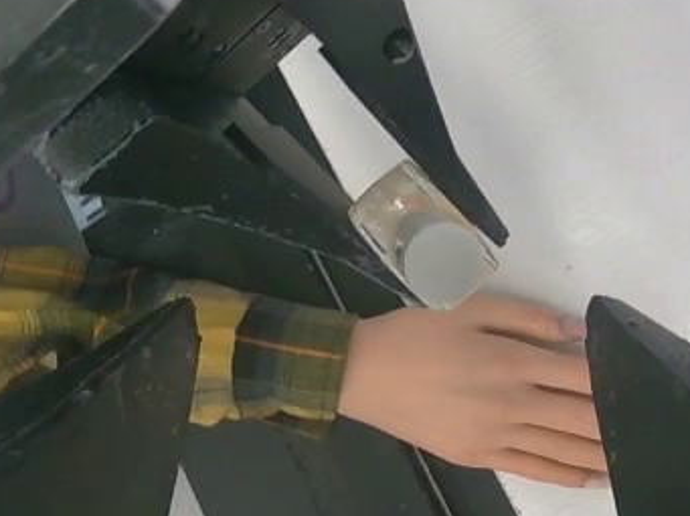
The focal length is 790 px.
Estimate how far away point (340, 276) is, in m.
0.458
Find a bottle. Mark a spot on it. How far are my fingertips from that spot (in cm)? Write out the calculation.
Where the fingertips would meet: at (391, 316), depth ≈ 14.9 cm
Bottle: at (427, 241), depth ≈ 18.8 cm
Ahead = object depth - fingertip depth = 18.8 - 14.9 = 3.9 cm
Right of the fingertips ≈ 0.8 cm
Down from the fingertips ≈ -1.3 cm
Total distance = √(ahead² + right² + down²) = √(3.9² + 0.8² + (-1.3)²) = 4.2 cm
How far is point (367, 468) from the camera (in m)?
0.439
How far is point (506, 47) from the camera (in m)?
0.438
